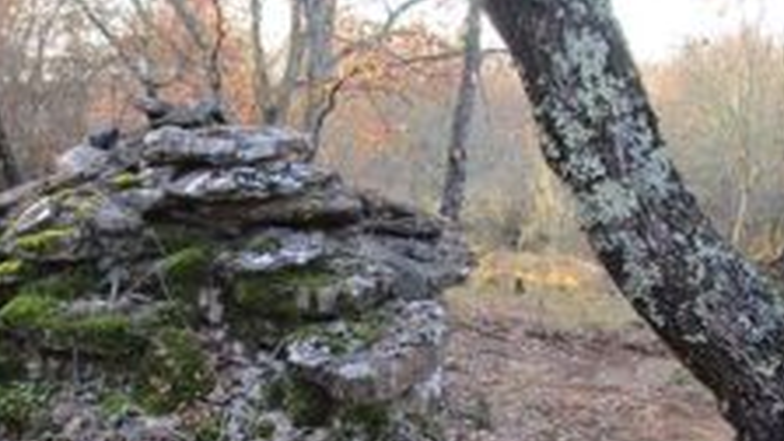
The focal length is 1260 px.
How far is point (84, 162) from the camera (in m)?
7.902
